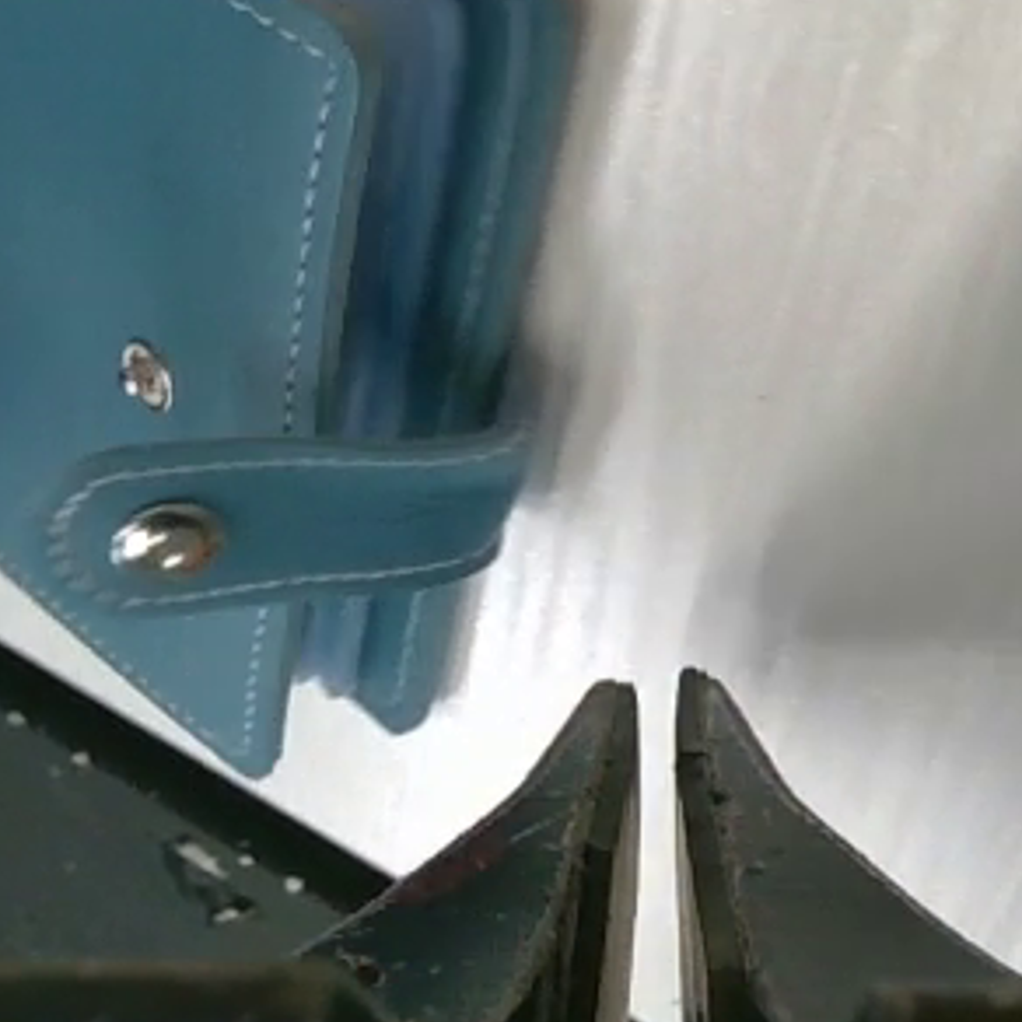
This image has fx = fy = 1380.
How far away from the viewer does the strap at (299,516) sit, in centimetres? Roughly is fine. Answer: 14 centimetres
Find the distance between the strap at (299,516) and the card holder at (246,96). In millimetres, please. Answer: 40 millimetres
